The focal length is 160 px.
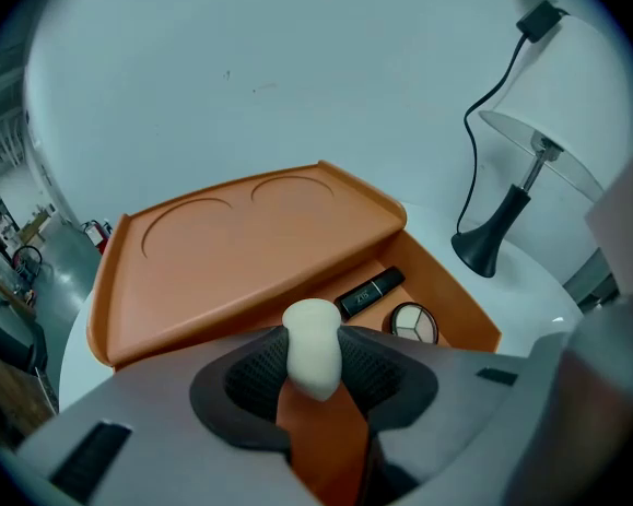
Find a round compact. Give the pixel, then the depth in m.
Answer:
[412,322], 0.130 m

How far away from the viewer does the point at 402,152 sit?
248mm

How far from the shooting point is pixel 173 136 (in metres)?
0.253

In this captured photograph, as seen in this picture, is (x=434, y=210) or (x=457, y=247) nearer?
(x=457, y=247)

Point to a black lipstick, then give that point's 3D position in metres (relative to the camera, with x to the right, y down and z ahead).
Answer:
[368, 290], at (0.047, 0.033, 0.143)

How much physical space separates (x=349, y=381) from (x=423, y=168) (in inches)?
13.58

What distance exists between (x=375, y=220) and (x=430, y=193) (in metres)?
0.254

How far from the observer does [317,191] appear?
0.162m

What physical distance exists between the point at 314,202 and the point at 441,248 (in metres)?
0.221

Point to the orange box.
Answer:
(468, 302)

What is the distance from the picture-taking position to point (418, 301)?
0.493 ft

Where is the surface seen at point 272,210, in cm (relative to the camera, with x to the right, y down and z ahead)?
(-3.7, -3.6, 13.5)

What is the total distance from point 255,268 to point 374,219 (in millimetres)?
105

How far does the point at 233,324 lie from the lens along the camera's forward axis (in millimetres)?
95

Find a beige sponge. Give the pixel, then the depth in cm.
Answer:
[312,334], 9.5 cm

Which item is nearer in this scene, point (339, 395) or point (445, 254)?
point (339, 395)

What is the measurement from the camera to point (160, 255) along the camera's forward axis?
0.094 meters

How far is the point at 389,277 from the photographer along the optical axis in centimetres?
15.2

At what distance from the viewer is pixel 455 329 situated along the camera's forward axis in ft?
0.393

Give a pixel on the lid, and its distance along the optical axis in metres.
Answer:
(237, 245), 0.108 metres

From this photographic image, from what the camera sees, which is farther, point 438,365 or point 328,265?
point 328,265

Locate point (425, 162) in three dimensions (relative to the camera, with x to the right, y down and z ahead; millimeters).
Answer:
(203, -166, 249)
